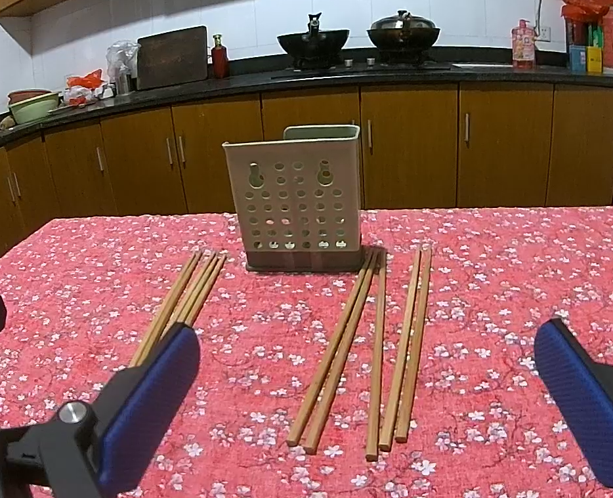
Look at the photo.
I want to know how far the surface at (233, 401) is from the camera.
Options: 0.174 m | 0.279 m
0.279 m
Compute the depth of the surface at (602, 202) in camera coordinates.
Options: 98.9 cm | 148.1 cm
148.1 cm
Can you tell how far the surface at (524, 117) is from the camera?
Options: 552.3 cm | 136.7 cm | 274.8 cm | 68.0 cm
136.7 cm
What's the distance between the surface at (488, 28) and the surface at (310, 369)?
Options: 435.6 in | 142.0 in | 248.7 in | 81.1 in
81.1 in
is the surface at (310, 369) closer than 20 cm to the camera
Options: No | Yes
No
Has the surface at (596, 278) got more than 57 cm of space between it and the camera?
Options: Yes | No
No
